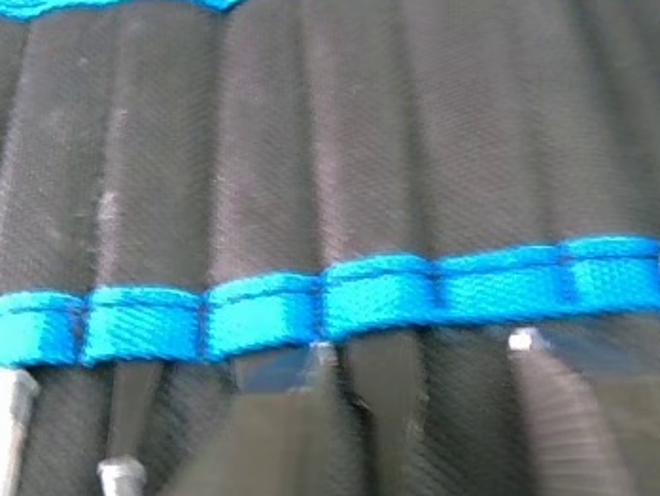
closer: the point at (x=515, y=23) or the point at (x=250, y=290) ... the point at (x=250, y=290)
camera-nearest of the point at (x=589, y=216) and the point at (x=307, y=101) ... the point at (x=589, y=216)
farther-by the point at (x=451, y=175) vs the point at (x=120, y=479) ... 0.028 meters
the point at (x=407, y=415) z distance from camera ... 0.096 meters
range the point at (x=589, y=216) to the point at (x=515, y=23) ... 0.050 meters
